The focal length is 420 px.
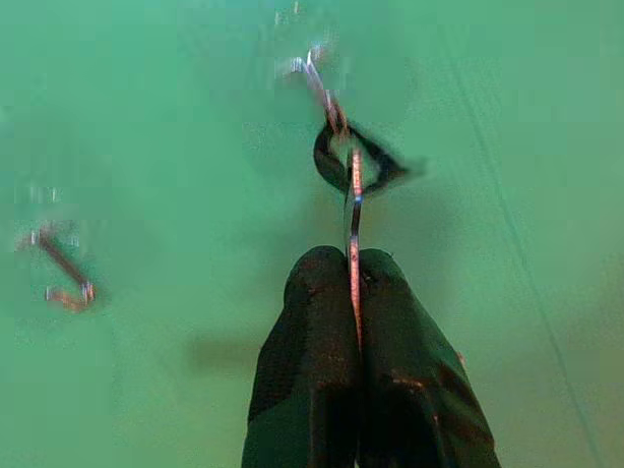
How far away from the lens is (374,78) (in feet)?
0.36

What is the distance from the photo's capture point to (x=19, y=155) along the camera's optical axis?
4.22 inches

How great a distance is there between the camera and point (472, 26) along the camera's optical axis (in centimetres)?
10.8

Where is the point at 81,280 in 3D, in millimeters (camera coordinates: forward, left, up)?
(121, 68, -14)

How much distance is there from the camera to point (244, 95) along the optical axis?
0.352 ft

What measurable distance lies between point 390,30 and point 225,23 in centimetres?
4.2

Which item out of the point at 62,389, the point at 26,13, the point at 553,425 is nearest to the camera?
the point at 26,13

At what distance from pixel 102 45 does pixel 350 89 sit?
6.2 cm

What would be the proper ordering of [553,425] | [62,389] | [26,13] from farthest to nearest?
[553,425]
[62,389]
[26,13]

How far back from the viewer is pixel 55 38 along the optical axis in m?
0.10

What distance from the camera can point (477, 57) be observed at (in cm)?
11.1

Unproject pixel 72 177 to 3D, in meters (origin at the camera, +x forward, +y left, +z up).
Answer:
(0.111, 0.064, 0.015)

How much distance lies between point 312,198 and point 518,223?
6.6 centimetres

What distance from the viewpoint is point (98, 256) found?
0.12 m

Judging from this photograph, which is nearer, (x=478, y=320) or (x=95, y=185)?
(x=95, y=185)

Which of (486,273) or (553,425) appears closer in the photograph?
(486,273)

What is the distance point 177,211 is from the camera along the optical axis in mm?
117

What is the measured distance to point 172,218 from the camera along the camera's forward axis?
4.63 inches

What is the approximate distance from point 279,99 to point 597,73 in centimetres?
8.9

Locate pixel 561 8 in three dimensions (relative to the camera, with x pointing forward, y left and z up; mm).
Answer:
(109, -65, 59)

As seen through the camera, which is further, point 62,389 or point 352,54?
point 62,389

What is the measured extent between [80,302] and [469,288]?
0.398ft
